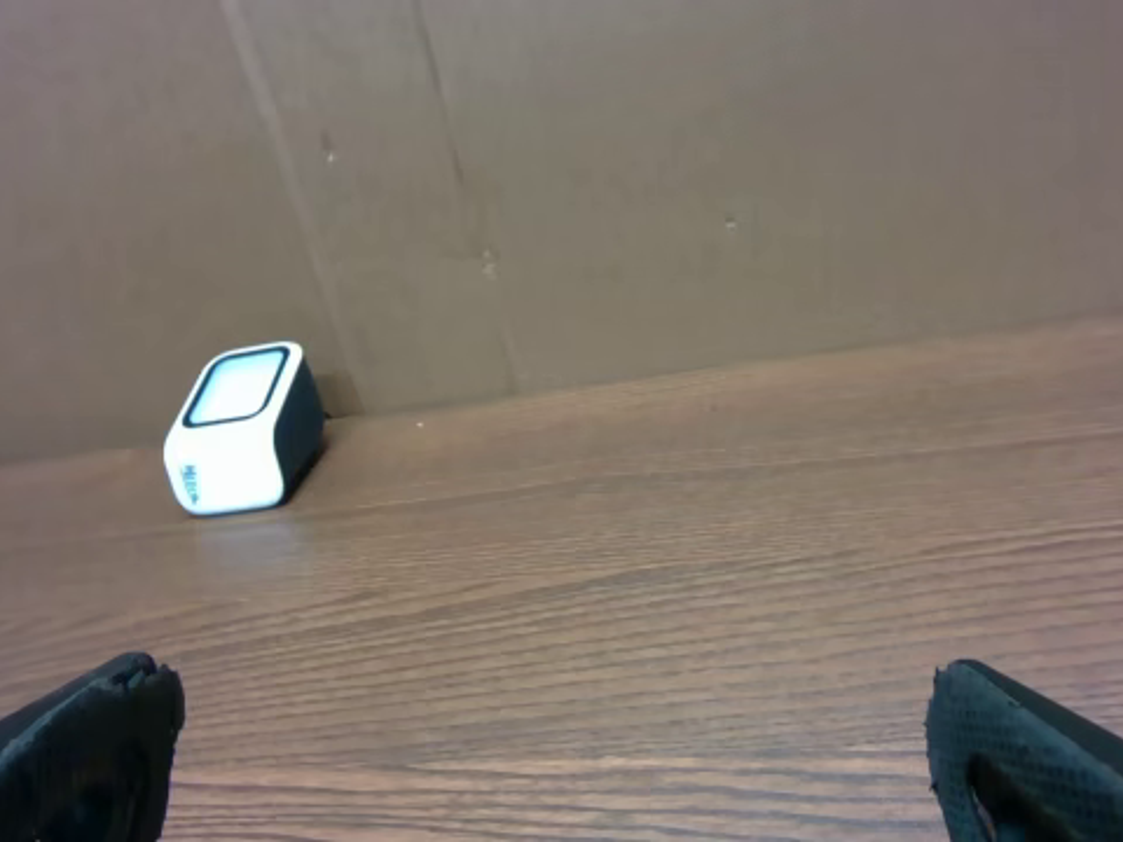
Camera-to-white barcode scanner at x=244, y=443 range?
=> approximately 543 mm
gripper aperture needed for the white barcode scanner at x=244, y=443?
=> approximately 120 mm
